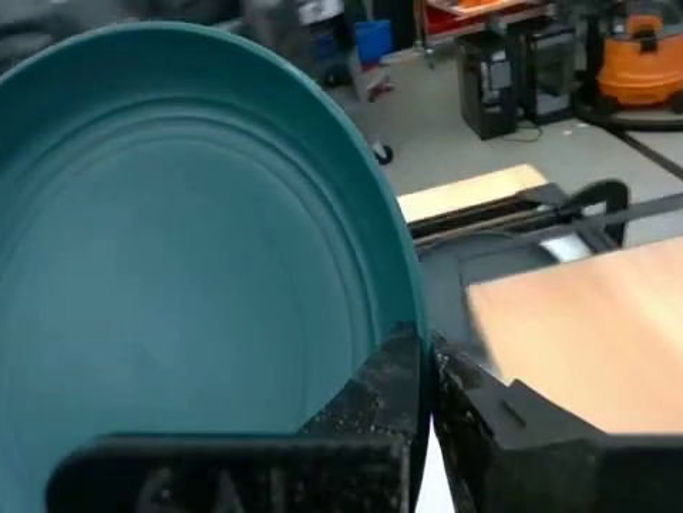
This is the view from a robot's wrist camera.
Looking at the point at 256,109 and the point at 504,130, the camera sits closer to the point at 256,109.
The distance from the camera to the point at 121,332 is 6 inches.
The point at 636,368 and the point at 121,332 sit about 10 inches from each other.
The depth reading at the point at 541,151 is 93 inches.
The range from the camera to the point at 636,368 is 10 inches.
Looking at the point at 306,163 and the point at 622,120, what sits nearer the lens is the point at 306,163.
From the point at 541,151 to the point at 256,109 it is 99 inches.
